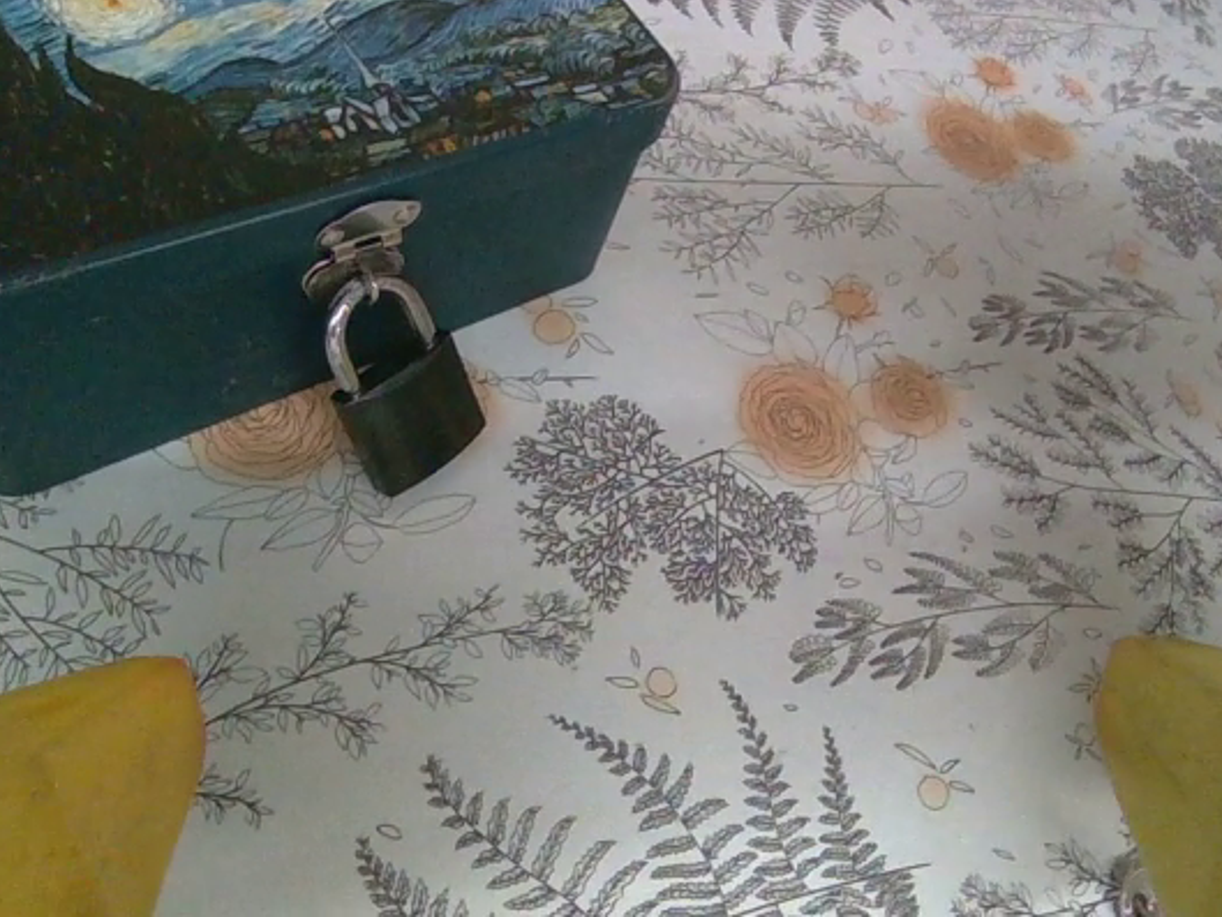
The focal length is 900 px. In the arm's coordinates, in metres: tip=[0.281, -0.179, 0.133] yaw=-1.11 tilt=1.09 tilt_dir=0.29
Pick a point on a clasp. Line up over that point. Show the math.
Clasp: at (361, 239)
Going straight down, the gripper lands at: (471, 842)
Gap right in the image ≈ -0.042 m
Gap up in the image ≈ 0.101 m
Image right, in the arm's axes = (cos(yaw), sin(yaw)) = (cos(-1.11), sin(-1.11)) = (0.445, -0.896)
Image up, in the arm's axes = (-sin(yaw), cos(yaw)) = (0.896, 0.445)
Move = gap right × image right + gap up × image up = -0.042 × (0.445, -0.896) + 0.101 × (0.896, 0.445) = (0.072, 0.083) m
Target = tip + move = (0.281, -0.179) + (0.072, 0.083) = (0.353, -0.096) m
Distance to move = √(0.072² + 0.083²) = 0.110 m
Already lined up (within 0.02 m)? 0.110 ≥ 0.02, so no
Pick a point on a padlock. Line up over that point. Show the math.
Padlock: at (410, 407)
Going straight down, the gripper lands at: (471, 842)
Gap right in the image ≈ -0.027 m
Gap up in the image ≈ 0.086 m
Image right, in the arm's axes = (cos(yaw), sin(yaw)) = (cos(-1.11), sin(-1.11)) = (0.445, -0.896)
Image up, in the arm's axes = (-sin(yaw), cos(yaw)) = (0.896, 0.445)
Move = gap right × image right + gap up × image up = -0.027 × (0.445, -0.896) + 0.086 × (0.896, 0.445) = (0.065, 0.062) m
Target = tip + move = (0.281, -0.179) + (0.065, 0.062) = (0.346, -0.117) m
Distance to move = √(0.065² + 0.062²) = 0.090 m
Already lined up (within 0.02 m)? 0.090 ≥ 0.02, so no
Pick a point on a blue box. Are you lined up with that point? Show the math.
Blue box: at (229, 63)
Going straight down, the gripper lands at: (471, 842)
Gap right in the image ≈ -0.073 m
Gap up in the image ≈ 0.127 m
Image right, in the arm's axes = (cos(yaw), sin(yaw)) = (cos(-1.11), sin(-1.11)) = (0.445, -0.896)
Image up, in the arm's axes = (-sin(yaw), cos(yaw)) = (0.896, 0.445)
Move = gap right × image right + gap up × image up = -0.073 × (0.445, -0.896) + 0.127 × (0.896, 0.445) = (0.081, 0.122) m
Target = tip + move = (0.281, -0.179) + (0.081, 0.122) = (0.362, -0.057) m
Distance to move = √(0.081² + 0.122²) = 0.146 m
Lined up (within 0.02 m)? 0.146 ≥ 0.02, so no
